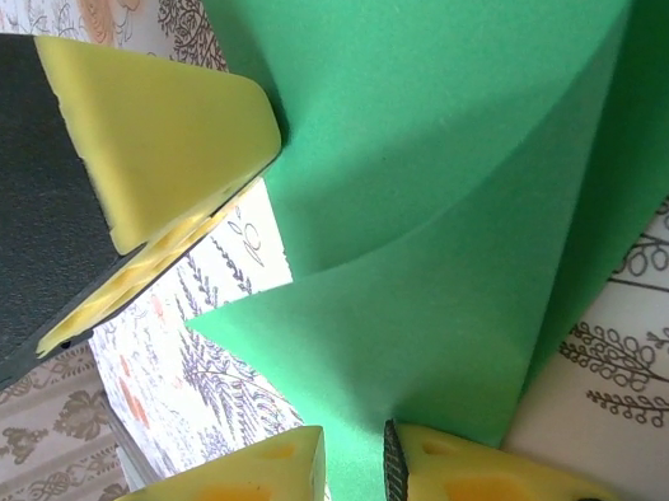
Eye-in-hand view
Which lies at the greater depth: the spot at <204, 214> or the spot at <69, 73>?
A: the spot at <69, 73> B: the spot at <204, 214>
=> B
Estimate how far the spot at <172, 113> lies from the spot at <204, 214> in the physical scene.
A: 9.6 cm B: 20.9 cm C: 4.4 cm D: 2.0 cm
=> D
What distance is the spot at <263, 84> from the camera at?
A: 10.3 cm B: 6.0 cm C: 30.4 cm D: 17.7 cm
=> A
distance from camera to the spot at <328, 13>?
A: 13.2 cm B: 8.1 cm
=> B
Estimate depth: the spot at <365, 303>.
A: 8.8 cm B: 29.7 cm C: 4.8 cm D: 16.2 cm
=> A
